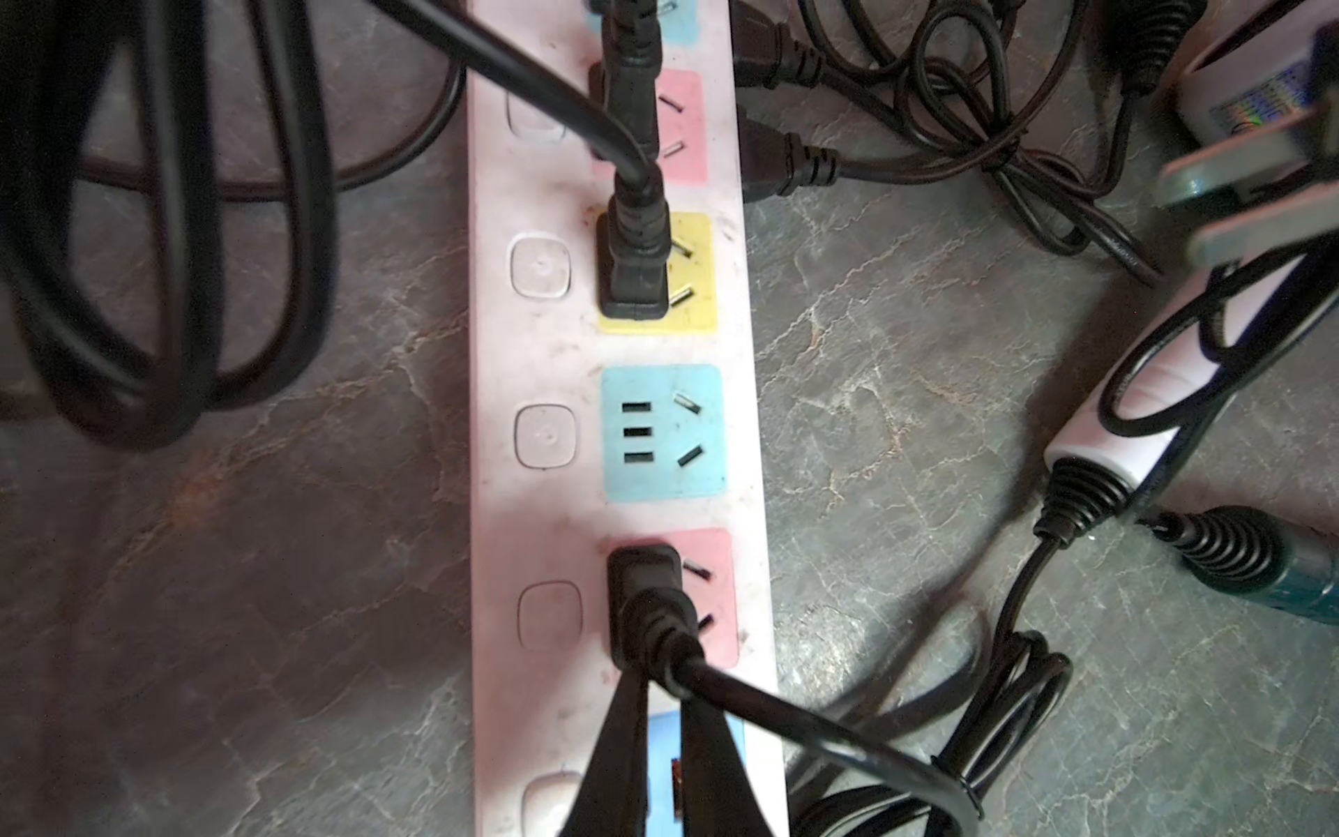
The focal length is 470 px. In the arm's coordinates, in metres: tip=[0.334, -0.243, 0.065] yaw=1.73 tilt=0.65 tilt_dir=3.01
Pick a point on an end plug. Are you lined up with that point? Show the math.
End plug: at (642, 596)
Spot straight below the gripper: (665, 681)
Error right in the picture: about -0.003 m
Error up in the picture: about 0.014 m
Picture right, in the arm's axes = (cos(yaw), sin(yaw)) = (cos(1.73), sin(1.73)) = (-0.159, 0.987)
Picture up, in the arm's axes = (-sin(yaw), cos(yaw)) = (-0.987, -0.159)
Move = error right * picture right + error up * picture up = -0.003 * (-0.159, 0.987) + 0.014 * (-0.987, -0.159) = (-0.013, -0.005) m
New position = tip + move = (0.334, -0.243) + (-0.013, -0.005) = (0.321, -0.248) m
Length of the move = sqrt((-0.013)^2 + (-0.005)^2) = 0.014 m
Lined up (within 0.02 m)? 0.014 < 0.02, so yes
